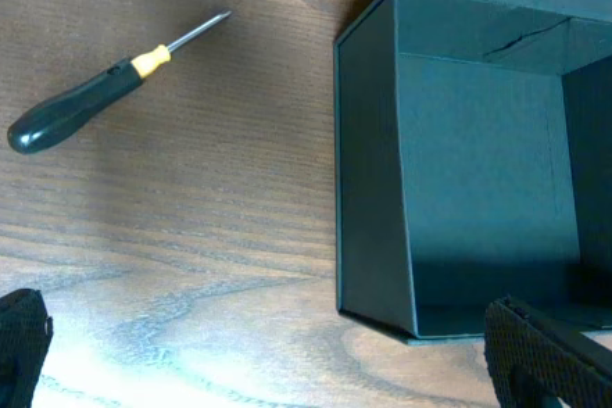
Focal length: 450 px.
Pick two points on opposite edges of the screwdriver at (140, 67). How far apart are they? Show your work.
Real size ≈ 15.1 cm
Opposite edges: (11, 145), (229, 15)
Size in the image = sqrt((229 - 11)^2 + (145 - 15)^2) = 254 px
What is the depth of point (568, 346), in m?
0.071
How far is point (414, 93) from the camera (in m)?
0.321
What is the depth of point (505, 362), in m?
0.088
